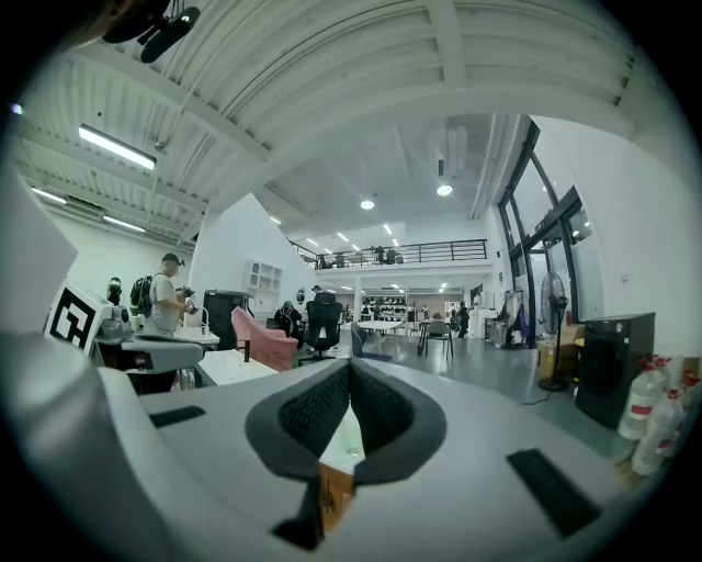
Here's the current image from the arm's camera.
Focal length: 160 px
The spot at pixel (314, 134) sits 110 cm from the camera.
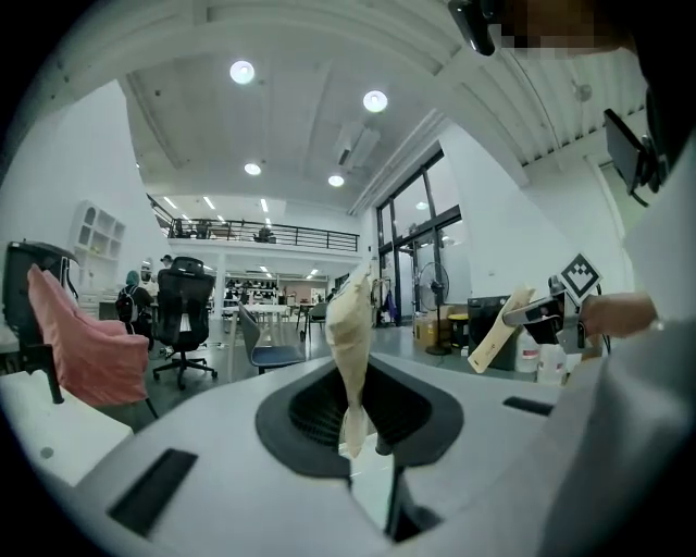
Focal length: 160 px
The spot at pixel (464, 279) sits 287 cm from the camera.
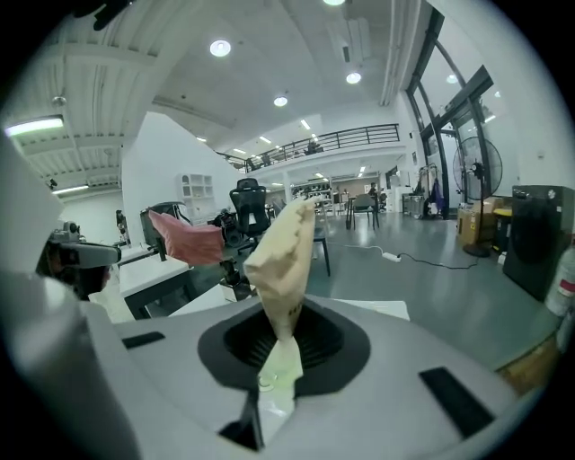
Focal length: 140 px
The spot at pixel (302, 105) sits 469 cm from the camera.
